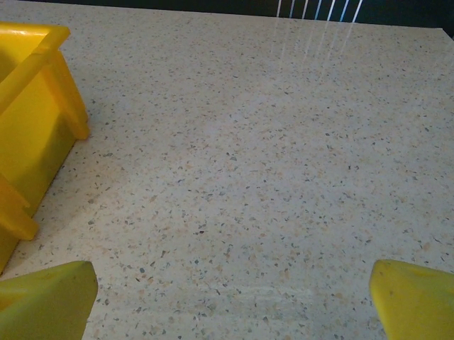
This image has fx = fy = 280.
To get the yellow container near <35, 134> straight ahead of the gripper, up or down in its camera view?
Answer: up
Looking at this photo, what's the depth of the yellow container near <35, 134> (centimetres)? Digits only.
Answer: 17.7
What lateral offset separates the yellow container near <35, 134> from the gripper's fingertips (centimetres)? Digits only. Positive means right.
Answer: -12.5
